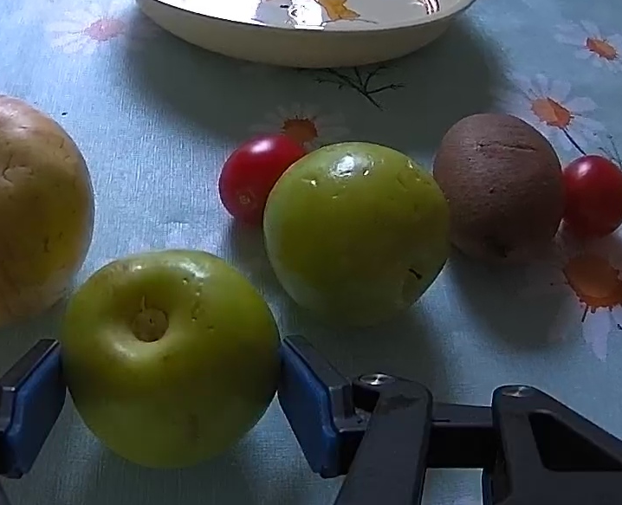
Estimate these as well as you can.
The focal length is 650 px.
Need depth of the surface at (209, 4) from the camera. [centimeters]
31.7 cm
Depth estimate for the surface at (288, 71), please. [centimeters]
29.3 cm
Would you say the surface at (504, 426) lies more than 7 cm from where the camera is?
Yep
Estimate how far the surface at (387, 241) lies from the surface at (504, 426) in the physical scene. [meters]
0.086 m
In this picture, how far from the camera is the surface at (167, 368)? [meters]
0.125 m
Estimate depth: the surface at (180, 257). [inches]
5.4 in
